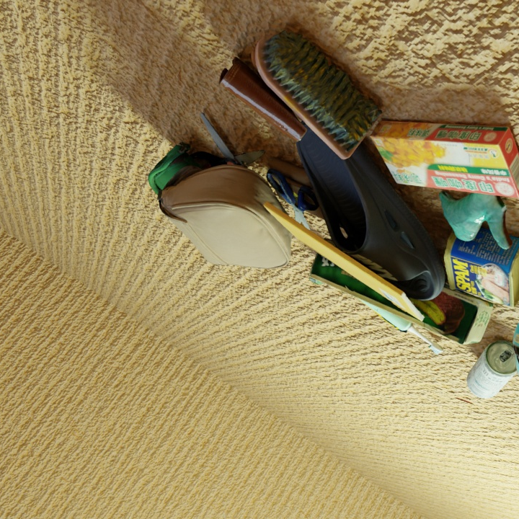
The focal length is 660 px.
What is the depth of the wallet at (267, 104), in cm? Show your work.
Opposite edges: (226, 68), (305, 133)
Real span across the line of sight ≈ 11.1 cm
Span in the image = sqrt((305 - 226)^2 + (133 - 68)^2) = 102 px
Distance = focal length * real span / span in the image = 660 * 11.1 / 102 = 71.8 cm
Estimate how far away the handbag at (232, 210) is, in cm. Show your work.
Opposite edges: (161, 209), (283, 209)
Real span across the line of sight ≈ 16.9 cm
Span in the image = 283 - 161 = 122 px
Distance = focal length * real span / span in the image = 660 * 16.9 / 122 = 91.4 cm
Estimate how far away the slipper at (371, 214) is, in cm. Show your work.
Opposite edges: (306, 130), (429, 299)
Real span across the line of sight ≈ 25.0 cm
Span in the image = sqrt((429 - 306)^2 + (299 - 130)^2) = 209 px
Distance = focal length * real span / span in the image = 660 * 25.0 / 209 = 78.9 cm
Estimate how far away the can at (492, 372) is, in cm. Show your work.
Opposite edges: (512, 346), (471, 392)
Real span across the line of sight ≈ 9.9 cm
Span in the image = sqrt((512 - 471)^2 + (392 - 346)^2) = 62 px
Distance = focal length * real span / span in the image = 660 * 9.9 / 62 = 105.4 cm
